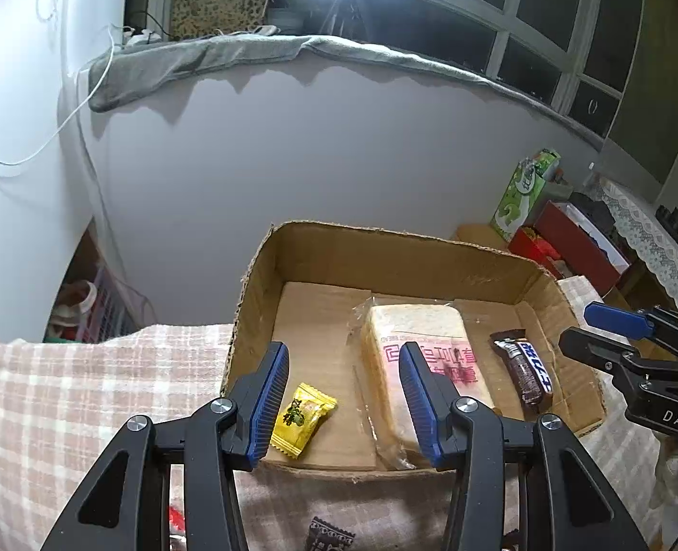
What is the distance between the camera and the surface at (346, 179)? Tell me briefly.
It's roughly 24.4 inches from the lens.
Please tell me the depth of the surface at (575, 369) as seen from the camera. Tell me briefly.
Around 7.0 inches.
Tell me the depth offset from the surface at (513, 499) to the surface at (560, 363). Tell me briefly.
By about 2.1 inches.
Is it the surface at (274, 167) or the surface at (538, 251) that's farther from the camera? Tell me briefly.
The farther one is the surface at (538, 251).
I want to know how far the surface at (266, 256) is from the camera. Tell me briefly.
It's roughly 8.2 inches from the lens.
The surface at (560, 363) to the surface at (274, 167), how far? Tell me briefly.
Approximately 22.2 inches.
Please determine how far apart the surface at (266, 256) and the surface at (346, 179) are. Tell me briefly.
Somewhere around 18.1 inches.
